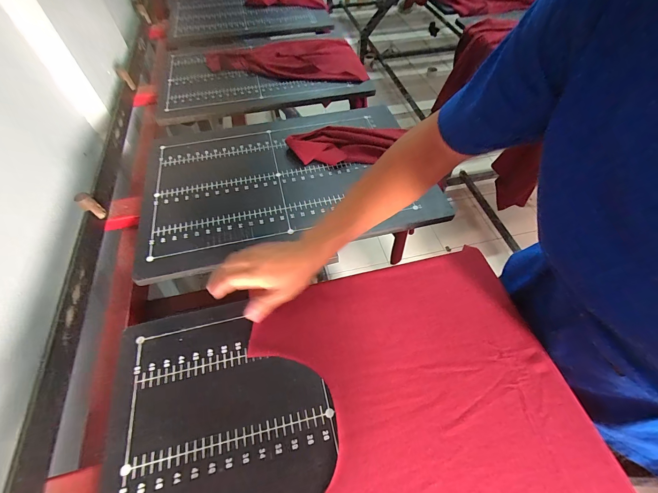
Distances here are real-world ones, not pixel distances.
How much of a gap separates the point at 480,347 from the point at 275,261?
321mm

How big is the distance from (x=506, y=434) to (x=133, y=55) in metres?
1.409

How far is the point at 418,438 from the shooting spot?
0.363 meters

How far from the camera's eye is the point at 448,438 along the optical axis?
0.365 metres

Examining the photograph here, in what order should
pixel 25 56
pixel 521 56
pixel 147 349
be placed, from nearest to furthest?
pixel 521 56, pixel 147 349, pixel 25 56

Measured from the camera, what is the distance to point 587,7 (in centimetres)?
26.3

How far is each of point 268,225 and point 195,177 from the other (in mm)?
248

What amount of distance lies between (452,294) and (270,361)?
11.71 inches

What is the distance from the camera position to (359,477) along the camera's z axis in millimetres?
344

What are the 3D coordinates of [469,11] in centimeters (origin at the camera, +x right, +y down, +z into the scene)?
(62.4, -104.5, 133.3)

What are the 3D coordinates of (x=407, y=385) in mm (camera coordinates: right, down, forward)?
(106, 186, 403)

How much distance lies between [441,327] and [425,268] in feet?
0.340

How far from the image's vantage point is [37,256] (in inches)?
20.58

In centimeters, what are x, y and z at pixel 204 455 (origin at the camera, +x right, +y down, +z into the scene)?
(-15.1, 25.4, 36.5)

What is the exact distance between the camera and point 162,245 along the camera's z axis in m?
0.549

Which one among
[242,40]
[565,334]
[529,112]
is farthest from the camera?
[242,40]

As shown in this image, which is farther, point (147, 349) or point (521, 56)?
point (147, 349)

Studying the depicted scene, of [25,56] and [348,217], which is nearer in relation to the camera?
[348,217]

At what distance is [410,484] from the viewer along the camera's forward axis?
0.337 metres

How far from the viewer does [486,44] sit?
1116 millimetres

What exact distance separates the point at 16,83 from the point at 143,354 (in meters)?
0.734

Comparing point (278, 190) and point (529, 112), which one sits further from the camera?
point (278, 190)

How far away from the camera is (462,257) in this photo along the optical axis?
0.536m
